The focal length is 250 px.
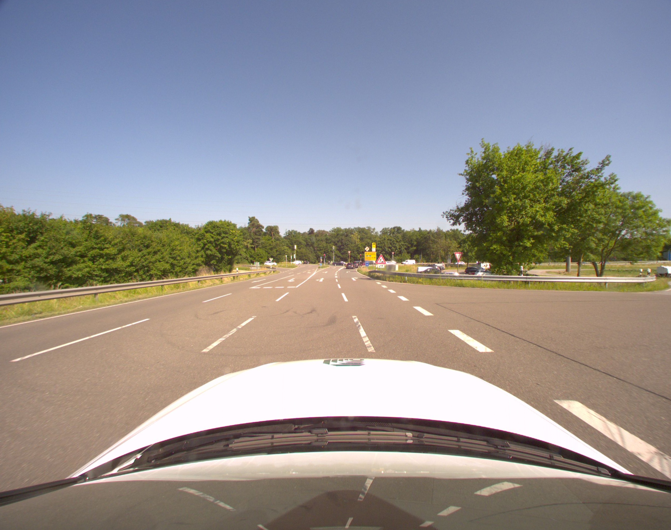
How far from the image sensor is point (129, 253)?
23354 mm

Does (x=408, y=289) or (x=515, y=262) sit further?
(x=515, y=262)

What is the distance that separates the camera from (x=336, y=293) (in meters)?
13.1

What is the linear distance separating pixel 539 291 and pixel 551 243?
7.29 meters

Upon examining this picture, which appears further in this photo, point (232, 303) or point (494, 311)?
point (232, 303)

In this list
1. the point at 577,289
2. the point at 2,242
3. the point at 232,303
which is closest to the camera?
the point at 232,303

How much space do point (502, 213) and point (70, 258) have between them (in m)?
29.7

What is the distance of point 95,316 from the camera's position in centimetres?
783

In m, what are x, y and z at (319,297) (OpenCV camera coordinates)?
(-0.94, 1.55, 11.56)

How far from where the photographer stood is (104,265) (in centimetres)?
2037

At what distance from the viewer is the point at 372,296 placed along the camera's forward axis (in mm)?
11653

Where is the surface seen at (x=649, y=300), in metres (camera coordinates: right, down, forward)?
(11.86, 1.41, 9.64)

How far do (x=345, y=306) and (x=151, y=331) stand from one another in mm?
5562

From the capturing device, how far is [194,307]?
30.5ft

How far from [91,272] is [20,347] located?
20.0m

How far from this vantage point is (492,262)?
20.4m

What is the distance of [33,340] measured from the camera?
5.35 metres

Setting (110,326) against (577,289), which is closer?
(110,326)

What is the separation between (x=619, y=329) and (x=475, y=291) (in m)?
7.84

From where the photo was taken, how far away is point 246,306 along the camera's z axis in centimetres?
929

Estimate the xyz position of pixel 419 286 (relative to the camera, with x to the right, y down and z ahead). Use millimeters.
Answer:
(5188, 1467, 16481)

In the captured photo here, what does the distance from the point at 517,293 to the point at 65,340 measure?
16.0m

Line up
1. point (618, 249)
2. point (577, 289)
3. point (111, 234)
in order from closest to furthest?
point (577, 289)
point (111, 234)
point (618, 249)
